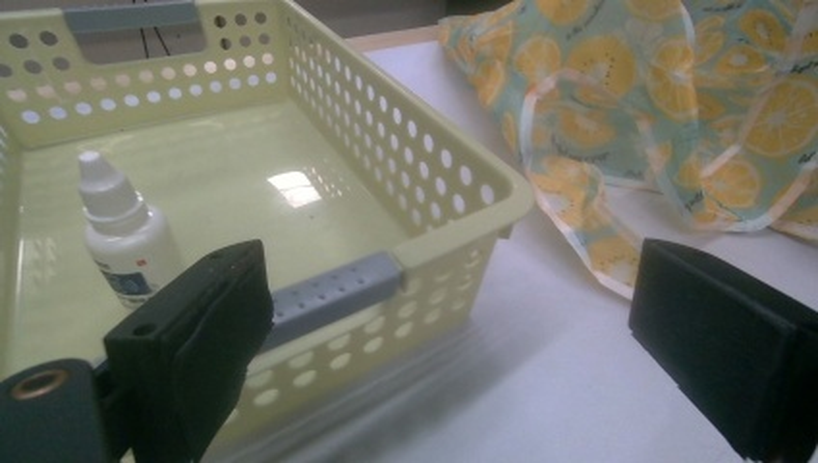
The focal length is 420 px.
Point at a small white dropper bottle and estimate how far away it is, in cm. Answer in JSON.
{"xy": [120, 236], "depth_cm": 16.4}
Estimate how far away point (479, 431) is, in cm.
17.9
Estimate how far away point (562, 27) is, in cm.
27.0
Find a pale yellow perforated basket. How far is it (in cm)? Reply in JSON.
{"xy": [463, 145], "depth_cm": 18.5}
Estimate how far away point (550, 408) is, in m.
0.187
